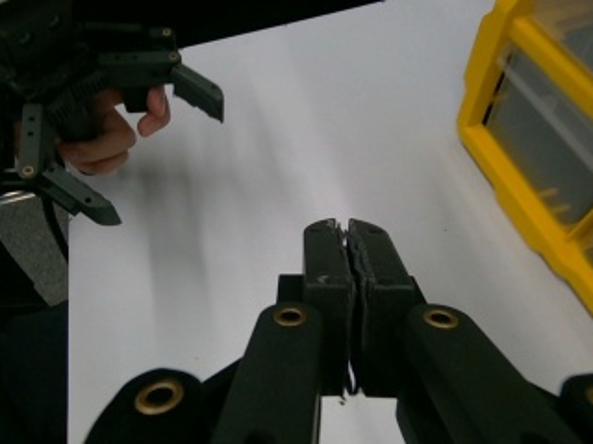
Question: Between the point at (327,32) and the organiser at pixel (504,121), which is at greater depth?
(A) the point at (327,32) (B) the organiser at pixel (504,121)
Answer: A

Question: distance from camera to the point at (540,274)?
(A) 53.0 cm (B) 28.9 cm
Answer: B

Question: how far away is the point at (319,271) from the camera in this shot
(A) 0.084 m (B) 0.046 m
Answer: A

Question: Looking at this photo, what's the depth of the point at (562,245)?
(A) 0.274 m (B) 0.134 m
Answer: A

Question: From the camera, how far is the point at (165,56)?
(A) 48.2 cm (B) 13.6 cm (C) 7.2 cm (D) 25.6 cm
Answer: D

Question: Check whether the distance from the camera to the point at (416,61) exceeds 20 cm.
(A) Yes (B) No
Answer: A

